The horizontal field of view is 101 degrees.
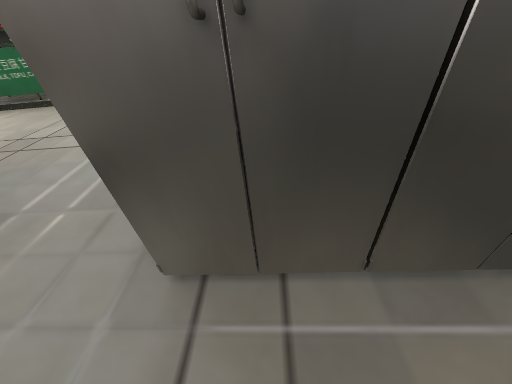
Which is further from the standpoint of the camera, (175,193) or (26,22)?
(175,193)

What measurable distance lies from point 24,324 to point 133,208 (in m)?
0.64

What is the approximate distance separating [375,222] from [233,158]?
41.4 cm

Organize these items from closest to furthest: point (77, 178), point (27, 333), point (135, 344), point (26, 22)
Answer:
point (26, 22), point (135, 344), point (27, 333), point (77, 178)

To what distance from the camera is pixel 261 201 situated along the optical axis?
537 mm

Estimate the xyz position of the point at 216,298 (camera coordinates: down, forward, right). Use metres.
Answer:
(0.372, 0.741, -0.138)

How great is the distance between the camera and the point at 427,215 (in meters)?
0.55

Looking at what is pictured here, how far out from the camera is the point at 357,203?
0.53 metres

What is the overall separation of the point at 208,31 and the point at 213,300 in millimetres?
750

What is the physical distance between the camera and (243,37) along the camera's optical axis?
0.33 m

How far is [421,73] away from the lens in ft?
1.16

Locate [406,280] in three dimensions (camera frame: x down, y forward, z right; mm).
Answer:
(305, 733, 519)

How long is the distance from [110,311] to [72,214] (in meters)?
0.74

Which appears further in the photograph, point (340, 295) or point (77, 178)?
point (77, 178)

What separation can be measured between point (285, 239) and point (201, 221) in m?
0.25

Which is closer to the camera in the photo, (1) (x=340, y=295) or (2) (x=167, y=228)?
(2) (x=167, y=228)

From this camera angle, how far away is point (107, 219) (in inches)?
44.18

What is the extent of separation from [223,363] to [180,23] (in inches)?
30.92

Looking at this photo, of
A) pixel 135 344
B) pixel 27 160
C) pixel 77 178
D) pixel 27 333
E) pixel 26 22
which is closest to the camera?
pixel 26 22

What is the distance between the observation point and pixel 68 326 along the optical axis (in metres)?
0.71

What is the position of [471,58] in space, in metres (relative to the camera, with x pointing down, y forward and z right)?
(-0.212, 0.337, 0.342)

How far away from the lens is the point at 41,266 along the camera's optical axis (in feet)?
3.01

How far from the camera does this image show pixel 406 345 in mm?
591
